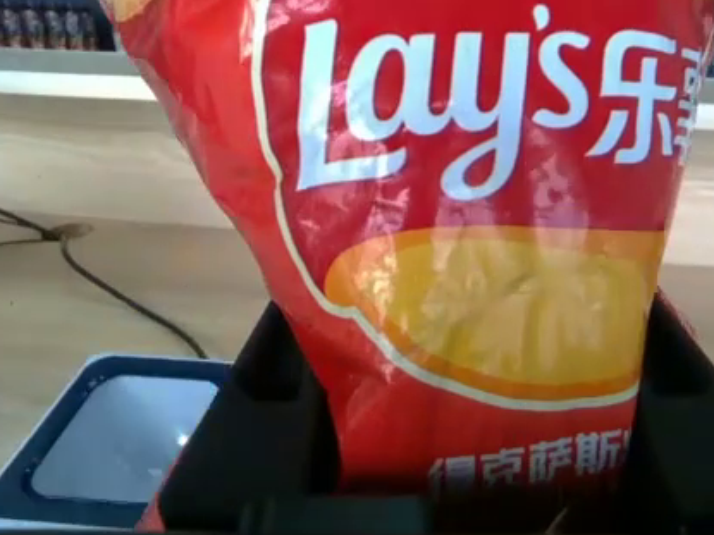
(1) farther from camera: the spot at pixel x=97, y=31 than the spot at pixel x=408, y=233? Return JSON.
Solution: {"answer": true}
(2) Give me the range from the camera to the spot at pixel x=413, y=429. Measure in millimetres. Return JSON.
Solution: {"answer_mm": 70}
(3) i need the depth for the spot at pixel x=405, y=128
Measure in millimetres. Return JSON.
Solution: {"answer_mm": 62}
(4) Could you check if the spot at pixel x=563, y=49 is closer to the camera than 43 mm? Return JSON.
Solution: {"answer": false}
(5) From this vantage point, how far off is the spot at pixel x=628, y=252? Measure in millimetres. Return JSON.
Solution: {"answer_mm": 68}
(6) Estimate the distance between the camera and the spot at pixel x=398, y=420. Measure in millimetres. Return JSON.
Solution: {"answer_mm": 70}
(7) Taking depth into account, what's the distance between the spot at pixel x=97, y=31 and the spot at pixel x=628, y=252? Measure in millimetres. Return JSON.
Solution: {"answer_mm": 1972}
